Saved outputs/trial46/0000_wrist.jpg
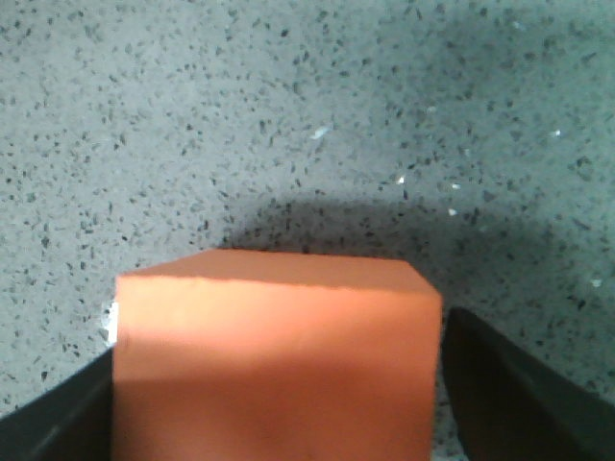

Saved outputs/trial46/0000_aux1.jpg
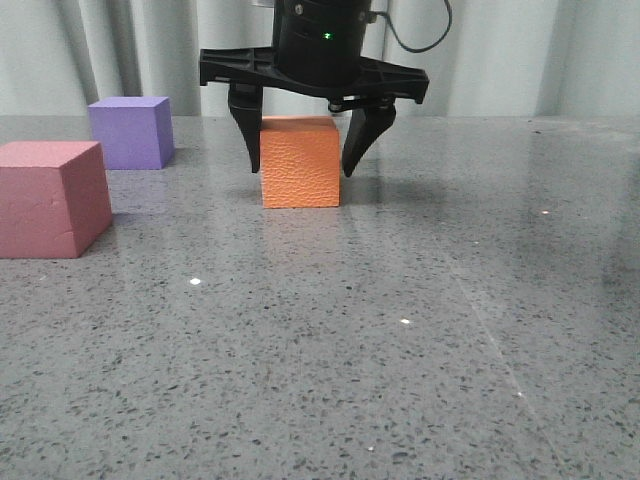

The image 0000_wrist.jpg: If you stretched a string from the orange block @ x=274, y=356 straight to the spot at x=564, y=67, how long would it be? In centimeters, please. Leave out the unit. 11.9
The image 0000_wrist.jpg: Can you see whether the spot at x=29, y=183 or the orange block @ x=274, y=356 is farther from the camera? spot at x=29, y=183
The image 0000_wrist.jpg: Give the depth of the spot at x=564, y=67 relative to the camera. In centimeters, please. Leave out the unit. 13.9
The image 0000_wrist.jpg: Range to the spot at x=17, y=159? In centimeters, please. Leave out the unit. 15.4
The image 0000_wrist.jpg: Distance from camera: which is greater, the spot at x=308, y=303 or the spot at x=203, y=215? spot at x=203, y=215
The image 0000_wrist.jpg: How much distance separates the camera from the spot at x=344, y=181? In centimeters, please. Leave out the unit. 14.4
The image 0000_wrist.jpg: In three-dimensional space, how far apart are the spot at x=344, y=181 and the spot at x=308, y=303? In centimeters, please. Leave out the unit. 6.6
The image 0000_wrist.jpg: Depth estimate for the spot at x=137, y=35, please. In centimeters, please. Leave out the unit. 15.0
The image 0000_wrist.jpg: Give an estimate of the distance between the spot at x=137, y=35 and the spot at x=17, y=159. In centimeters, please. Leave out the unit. 5.6
